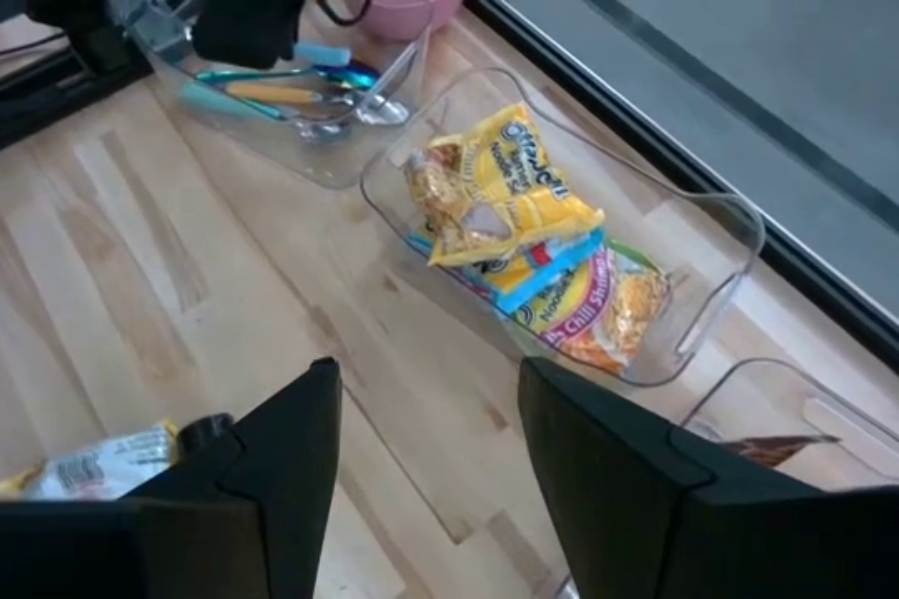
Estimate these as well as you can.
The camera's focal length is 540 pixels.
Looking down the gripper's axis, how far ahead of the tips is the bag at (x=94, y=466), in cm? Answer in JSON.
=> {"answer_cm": 21.3}
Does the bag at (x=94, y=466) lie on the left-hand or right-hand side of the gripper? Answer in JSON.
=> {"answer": "left"}
